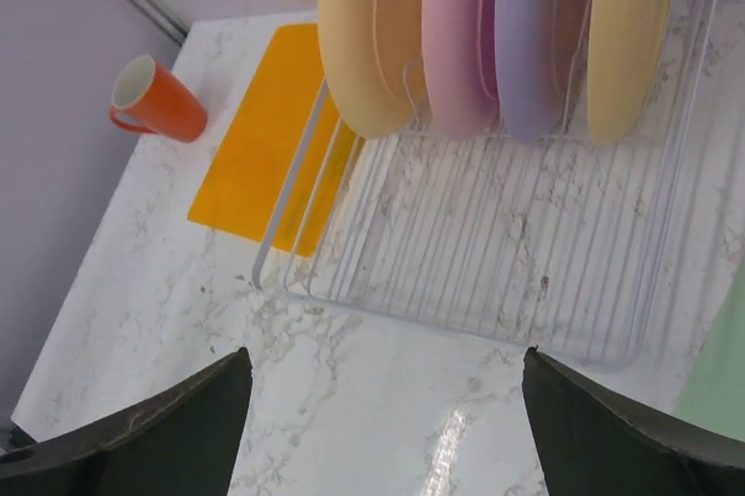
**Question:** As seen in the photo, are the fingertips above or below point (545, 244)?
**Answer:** The fingertips appear below point (545, 244) in the photo.

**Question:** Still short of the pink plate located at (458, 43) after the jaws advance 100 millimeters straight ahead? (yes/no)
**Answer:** yes

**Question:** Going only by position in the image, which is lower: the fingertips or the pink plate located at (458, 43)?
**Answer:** The fingertips are lower in the image.

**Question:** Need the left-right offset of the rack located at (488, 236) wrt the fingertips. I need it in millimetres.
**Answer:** Seen from the wrist camera, the rack is offset from the fingertips by 94 millimeters to the right.

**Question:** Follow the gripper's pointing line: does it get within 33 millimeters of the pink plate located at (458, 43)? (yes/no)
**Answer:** no

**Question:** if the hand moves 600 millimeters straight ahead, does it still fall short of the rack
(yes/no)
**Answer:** no

